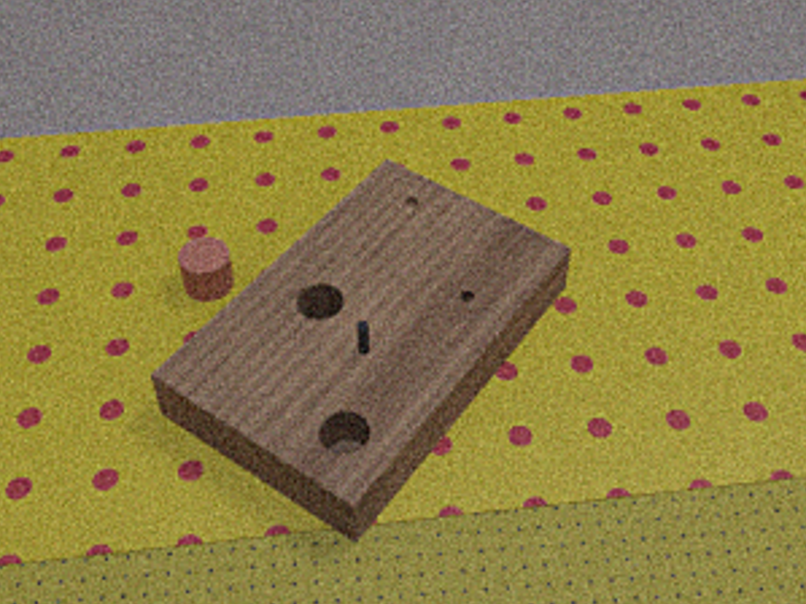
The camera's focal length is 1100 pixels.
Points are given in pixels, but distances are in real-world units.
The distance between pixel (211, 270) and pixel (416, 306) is 10.2 cm.
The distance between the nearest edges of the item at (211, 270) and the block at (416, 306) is 2.3 cm.
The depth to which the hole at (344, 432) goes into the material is 2.2 cm.
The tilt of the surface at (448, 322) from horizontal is 0°.
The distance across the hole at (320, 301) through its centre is 2.2 cm.
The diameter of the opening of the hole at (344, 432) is 2.1 cm.
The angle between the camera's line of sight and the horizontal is 49°.
